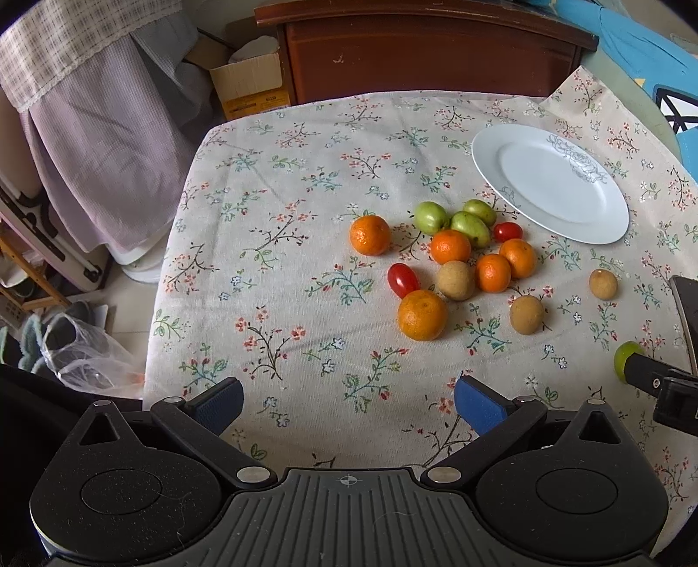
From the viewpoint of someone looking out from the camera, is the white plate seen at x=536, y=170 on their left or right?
Right
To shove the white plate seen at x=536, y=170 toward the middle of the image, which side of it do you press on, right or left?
Right
